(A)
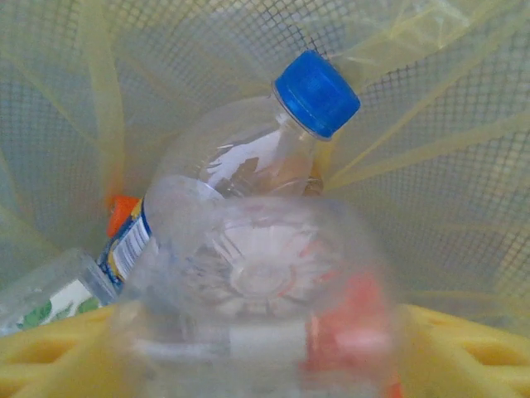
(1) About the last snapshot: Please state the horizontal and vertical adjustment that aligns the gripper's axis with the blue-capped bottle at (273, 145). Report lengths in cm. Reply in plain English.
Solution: Translate 0.2cm to the right and 3.6cm up.
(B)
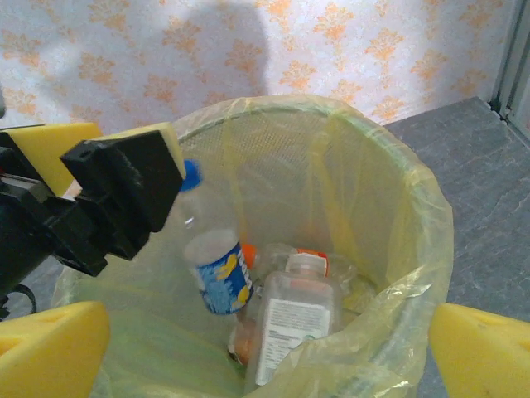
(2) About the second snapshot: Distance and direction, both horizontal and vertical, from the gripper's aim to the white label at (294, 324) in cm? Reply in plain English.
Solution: Approximately 2.6cm to the right and 18.7cm down.
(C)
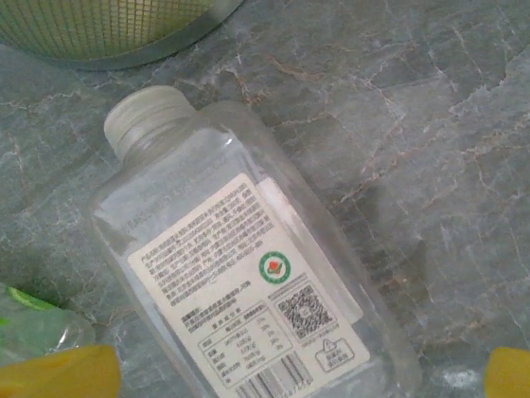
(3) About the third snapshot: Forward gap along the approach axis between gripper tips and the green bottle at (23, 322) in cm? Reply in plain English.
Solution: About 7.7cm.
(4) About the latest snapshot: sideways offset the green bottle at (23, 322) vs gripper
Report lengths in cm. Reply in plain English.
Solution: Estimate: 14.1cm to the left.
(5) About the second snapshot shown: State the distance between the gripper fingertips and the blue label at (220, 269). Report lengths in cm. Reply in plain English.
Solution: I estimate 23.9cm.
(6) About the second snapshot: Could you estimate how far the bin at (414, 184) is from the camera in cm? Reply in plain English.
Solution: I'd say 19.9cm.
